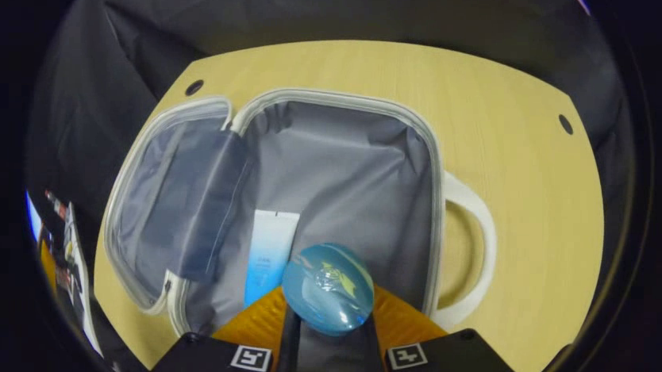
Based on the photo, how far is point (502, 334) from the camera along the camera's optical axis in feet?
0.659

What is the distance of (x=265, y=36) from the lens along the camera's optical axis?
1.552 feet

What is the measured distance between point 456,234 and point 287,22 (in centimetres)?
54.3

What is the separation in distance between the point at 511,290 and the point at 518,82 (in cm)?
39.1

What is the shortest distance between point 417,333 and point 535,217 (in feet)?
0.916

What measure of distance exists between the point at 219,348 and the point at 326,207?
0.660 feet

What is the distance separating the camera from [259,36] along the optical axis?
0.470 meters

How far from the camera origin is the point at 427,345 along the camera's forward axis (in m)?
0.069

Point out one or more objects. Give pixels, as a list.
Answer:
- white-and-blue tube [271,255]

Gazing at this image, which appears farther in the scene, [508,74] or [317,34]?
[317,34]

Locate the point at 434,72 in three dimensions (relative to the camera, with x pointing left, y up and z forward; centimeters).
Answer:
(-17.2, 21.3, 37.1)

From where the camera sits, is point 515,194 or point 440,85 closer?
point 515,194

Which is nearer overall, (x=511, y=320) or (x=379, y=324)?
(x=379, y=324)

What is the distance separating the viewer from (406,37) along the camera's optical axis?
0.467 metres

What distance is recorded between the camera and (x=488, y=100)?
1.094 feet

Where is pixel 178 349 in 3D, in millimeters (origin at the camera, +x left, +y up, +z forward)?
(52, -64, 60)

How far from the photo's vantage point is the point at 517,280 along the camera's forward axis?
8.90 inches

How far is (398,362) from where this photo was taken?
2.42 inches
